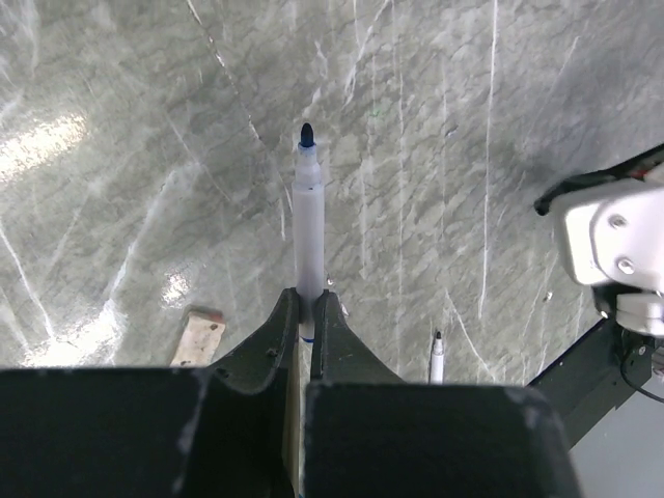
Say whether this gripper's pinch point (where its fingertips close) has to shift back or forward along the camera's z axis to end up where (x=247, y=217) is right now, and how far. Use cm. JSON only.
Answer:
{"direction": "forward", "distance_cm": 7.8}

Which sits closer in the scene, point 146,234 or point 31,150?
point 31,150

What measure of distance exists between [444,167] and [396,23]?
0.095 metres

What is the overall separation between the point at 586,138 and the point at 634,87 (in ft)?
0.223

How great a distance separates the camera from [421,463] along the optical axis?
0.030 metres

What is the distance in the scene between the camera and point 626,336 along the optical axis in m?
0.420

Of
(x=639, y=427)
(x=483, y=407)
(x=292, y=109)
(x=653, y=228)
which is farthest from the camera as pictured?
(x=639, y=427)

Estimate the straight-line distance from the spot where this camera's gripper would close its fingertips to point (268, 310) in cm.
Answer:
10.4

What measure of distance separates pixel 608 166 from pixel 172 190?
14.13 inches

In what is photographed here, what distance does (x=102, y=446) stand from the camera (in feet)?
0.099

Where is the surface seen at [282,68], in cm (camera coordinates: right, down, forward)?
(-2.6, -9.8, 21.7)

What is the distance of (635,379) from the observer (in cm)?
45.7

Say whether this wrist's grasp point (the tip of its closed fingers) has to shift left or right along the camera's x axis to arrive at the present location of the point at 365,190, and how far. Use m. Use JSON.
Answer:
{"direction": "right", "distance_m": 0.028}

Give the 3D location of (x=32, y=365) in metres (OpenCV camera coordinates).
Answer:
(-0.147, 0.056, 0.199)

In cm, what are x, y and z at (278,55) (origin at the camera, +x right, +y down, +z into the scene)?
(-2.8, -10.4, 21.4)

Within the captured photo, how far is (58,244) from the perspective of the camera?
0.628 feet

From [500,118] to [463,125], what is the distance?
0.035m

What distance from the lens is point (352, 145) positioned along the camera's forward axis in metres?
0.244

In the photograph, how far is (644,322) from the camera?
0.599ft

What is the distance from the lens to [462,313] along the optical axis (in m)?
0.318

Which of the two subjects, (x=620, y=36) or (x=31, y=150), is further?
(x=620, y=36)

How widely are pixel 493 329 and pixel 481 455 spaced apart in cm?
33.6

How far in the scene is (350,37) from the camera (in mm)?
228

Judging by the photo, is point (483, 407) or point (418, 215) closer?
point (483, 407)

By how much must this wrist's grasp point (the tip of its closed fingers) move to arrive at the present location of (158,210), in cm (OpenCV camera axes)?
(-8.2, -3.9, 5.8)

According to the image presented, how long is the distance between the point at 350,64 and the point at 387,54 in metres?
0.026

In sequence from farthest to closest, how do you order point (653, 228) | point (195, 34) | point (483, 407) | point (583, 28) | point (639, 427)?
point (639, 427), point (583, 28), point (195, 34), point (653, 228), point (483, 407)
